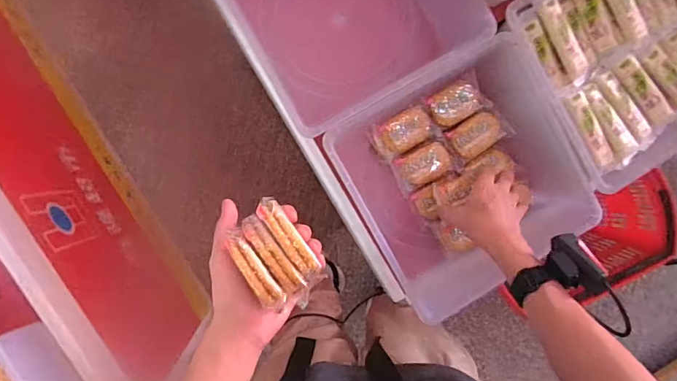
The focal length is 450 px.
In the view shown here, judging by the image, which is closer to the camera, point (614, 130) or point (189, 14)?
point (614, 130)

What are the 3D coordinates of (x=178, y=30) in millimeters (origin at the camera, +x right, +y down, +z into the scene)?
(-474, -474, 1324)

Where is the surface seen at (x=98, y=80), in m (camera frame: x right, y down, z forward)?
(-0.711, -0.326, 1.325)

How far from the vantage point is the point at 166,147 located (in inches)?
55.26

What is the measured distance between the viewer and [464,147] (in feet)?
2.309

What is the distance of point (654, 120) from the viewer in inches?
25.83

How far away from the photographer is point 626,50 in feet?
2.074

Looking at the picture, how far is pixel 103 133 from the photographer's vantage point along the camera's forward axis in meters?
1.336

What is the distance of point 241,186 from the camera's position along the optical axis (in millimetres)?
1450

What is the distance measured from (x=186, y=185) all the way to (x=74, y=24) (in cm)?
57.0

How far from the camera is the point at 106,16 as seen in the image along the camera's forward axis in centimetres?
132.3

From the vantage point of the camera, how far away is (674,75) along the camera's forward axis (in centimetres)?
64.1

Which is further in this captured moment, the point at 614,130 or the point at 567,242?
the point at 614,130

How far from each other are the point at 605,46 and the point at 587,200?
221 mm

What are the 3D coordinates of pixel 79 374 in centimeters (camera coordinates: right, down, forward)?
(-39.4, 28.0, 67.4)

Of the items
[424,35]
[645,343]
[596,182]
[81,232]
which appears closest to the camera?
[596,182]

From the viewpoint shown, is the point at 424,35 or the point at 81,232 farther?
the point at 81,232

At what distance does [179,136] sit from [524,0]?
1.090 m

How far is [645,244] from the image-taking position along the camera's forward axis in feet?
4.147

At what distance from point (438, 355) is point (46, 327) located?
22.66 inches

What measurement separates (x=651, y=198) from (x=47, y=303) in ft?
4.825

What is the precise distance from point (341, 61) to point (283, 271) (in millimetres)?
461

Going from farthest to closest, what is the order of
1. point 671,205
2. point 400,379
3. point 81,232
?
point 671,205 → point 81,232 → point 400,379
